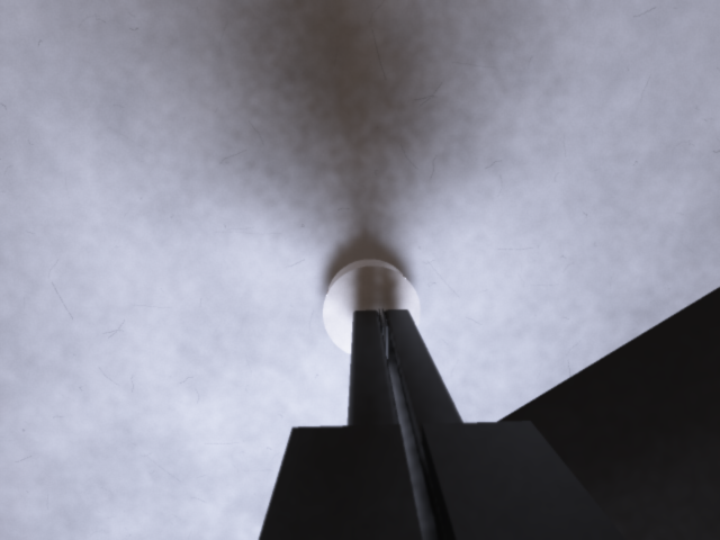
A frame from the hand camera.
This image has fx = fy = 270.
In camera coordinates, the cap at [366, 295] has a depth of 15.2 cm.
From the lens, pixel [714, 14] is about 15.1 cm away.
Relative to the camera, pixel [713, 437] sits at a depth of 18.8 cm.
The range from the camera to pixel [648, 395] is 23.1 cm.
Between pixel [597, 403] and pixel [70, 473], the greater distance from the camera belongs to pixel [597, 403].
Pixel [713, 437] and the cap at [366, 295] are 26.7 cm apart.
